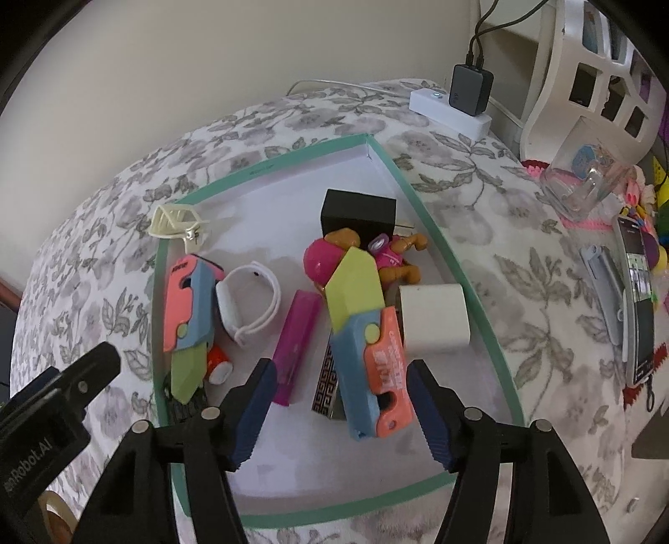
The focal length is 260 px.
the orange-and-blue knife at (x=372, y=347) depth value (cm): 12.9
camera-to-white strap at (x=251, y=301) distance (cm): 19.6
the white block at (x=435, y=318) or the cream clip at (x=176, y=220) farther away: cream clip
depth of the magenta bar at (x=297, y=331) (cm): 17.1
the black cube at (x=358, y=214) depth (from camera) (cm): 16.8
dist the white block at (x=435, y=318) to the orange-and-blue knife at (x=372, y=347) (cm): 4.6
distance between the white strap at (x=251, y=301) and the power strip at (x=452, y=109) (cm): 33.5
distance the green-rimmed white box at (x=293, y=157) to the cream clip at (x=176, y=220) (cm): 13.1
